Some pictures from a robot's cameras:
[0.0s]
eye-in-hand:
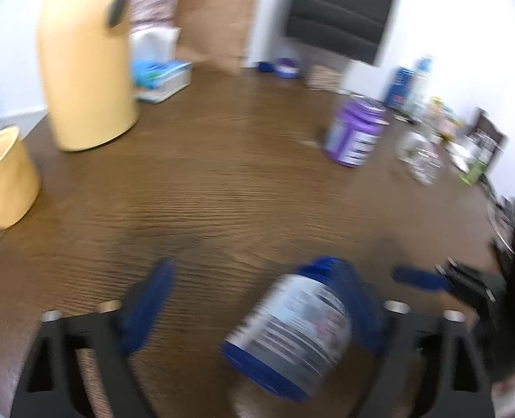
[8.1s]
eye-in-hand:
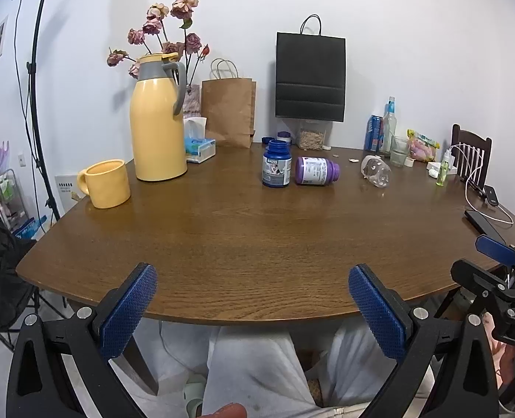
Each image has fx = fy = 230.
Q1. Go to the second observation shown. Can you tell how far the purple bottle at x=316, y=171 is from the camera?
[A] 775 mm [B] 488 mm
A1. B

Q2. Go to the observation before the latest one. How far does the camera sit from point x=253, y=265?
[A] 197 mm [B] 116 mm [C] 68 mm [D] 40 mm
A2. A

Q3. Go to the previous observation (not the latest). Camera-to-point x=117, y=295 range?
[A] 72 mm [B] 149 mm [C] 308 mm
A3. B

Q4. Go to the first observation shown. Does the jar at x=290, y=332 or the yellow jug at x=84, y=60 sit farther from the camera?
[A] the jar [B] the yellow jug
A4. B

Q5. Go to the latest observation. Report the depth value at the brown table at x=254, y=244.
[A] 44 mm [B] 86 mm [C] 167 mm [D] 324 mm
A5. D

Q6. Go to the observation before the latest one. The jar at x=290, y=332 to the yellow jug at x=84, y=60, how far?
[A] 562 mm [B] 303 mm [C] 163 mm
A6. B

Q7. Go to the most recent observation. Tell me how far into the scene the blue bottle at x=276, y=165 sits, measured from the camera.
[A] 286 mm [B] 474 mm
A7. B

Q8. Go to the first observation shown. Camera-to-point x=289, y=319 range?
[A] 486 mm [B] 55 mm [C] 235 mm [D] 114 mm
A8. D

